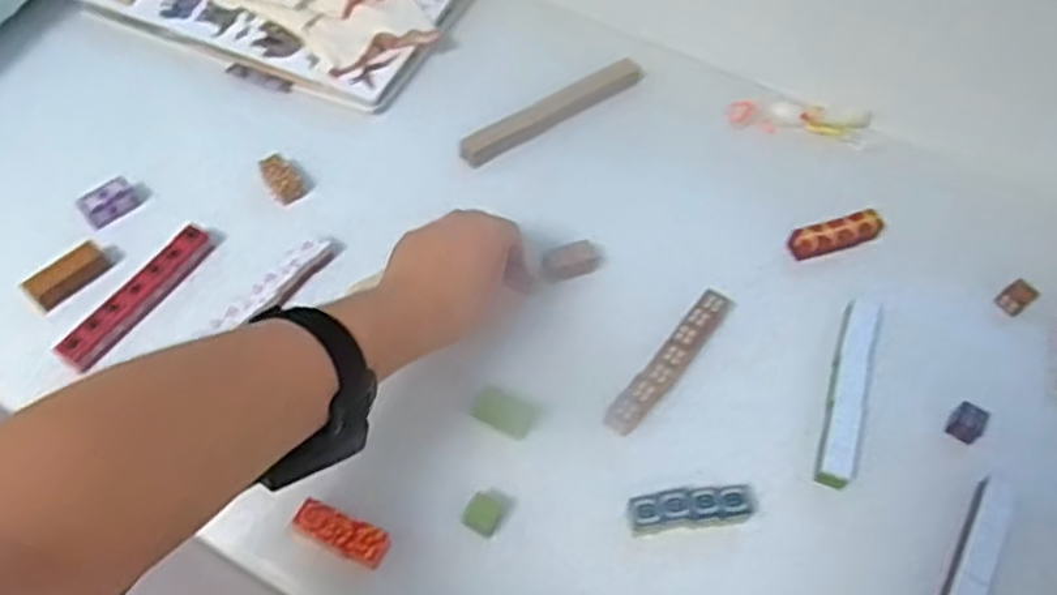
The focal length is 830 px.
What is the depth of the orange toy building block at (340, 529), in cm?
54.4
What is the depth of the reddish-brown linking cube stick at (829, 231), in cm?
71.1
